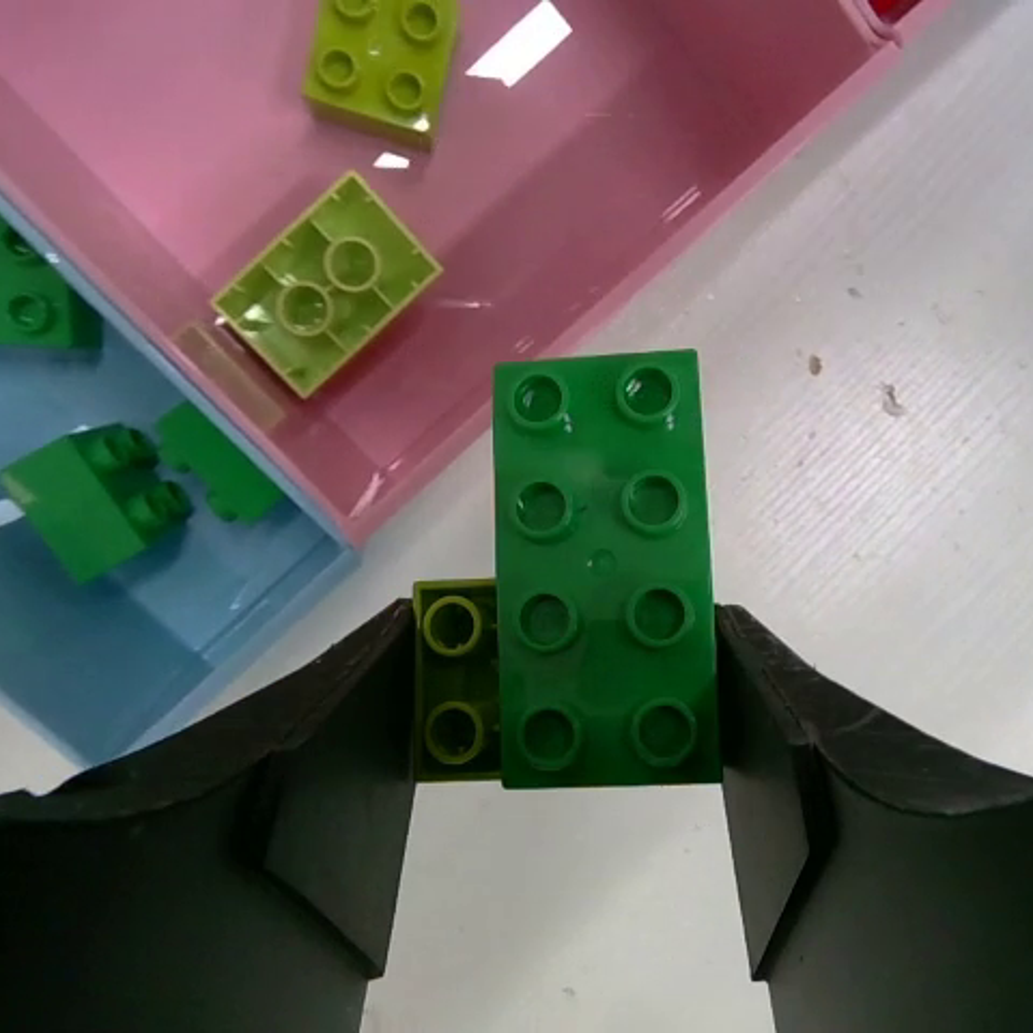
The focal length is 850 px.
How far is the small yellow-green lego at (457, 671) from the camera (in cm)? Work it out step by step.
Physical span ≈ 3.1 cm
Edge pixels: (457, 582), (457, 780)
Span in pixels = 780 - 582 = 198 px
Distance from the camera = focal length · physical span / span in pixels = 850 · 3.1 / 198 = 13.3 cm
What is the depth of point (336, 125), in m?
0.21
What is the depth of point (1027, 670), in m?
0.28
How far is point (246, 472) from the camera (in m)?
0.20
